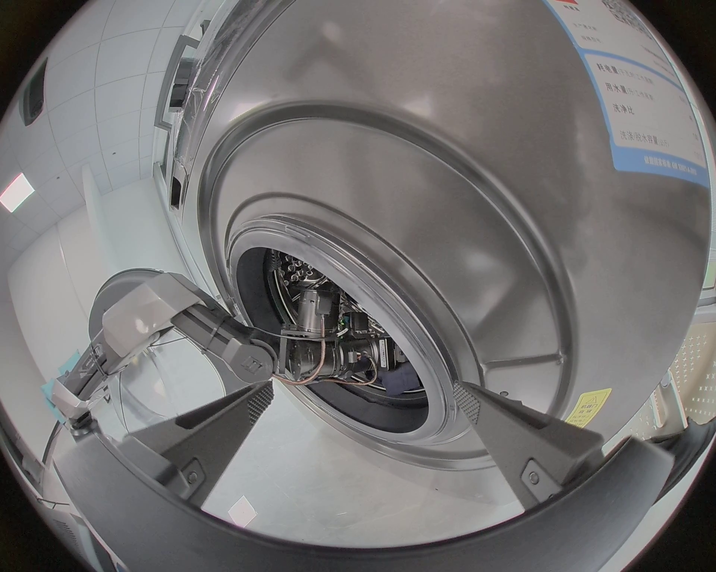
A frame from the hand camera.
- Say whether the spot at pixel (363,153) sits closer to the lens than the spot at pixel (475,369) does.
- yes
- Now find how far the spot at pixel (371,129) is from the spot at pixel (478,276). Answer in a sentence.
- The vector from the spot at pixel (478,276) to the spot at pixel (371,129) has a length of 7.1cm.
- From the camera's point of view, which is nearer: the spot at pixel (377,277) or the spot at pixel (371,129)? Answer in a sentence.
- Measured from the camera, the closer of the spot at pixel (377,277) and the spot at pixel (371,129) is the spot at pixel (371,129).
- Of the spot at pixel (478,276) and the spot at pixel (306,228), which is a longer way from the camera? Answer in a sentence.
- Seen from the camera, of the spot at pixel (478,276) and the spot at pixel (306,228) the further one is the spot at pixel (306,228).
